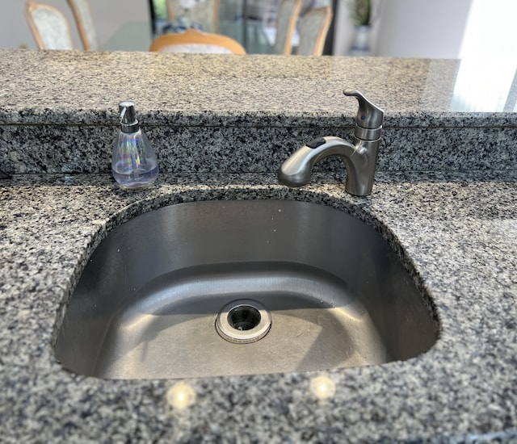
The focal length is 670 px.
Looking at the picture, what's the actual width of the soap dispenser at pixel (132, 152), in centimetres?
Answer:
I'd estimate 7.6 centimetres.
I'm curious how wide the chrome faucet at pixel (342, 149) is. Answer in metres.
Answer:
About 0.204 metres.
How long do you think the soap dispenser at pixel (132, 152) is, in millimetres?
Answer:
I'd guess 167 millimetres.
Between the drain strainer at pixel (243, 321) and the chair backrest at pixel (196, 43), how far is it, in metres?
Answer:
1.889 metres
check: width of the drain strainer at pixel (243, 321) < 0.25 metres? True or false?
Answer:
true
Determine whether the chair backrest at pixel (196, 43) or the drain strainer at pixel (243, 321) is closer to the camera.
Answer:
Going with the drain strainer.
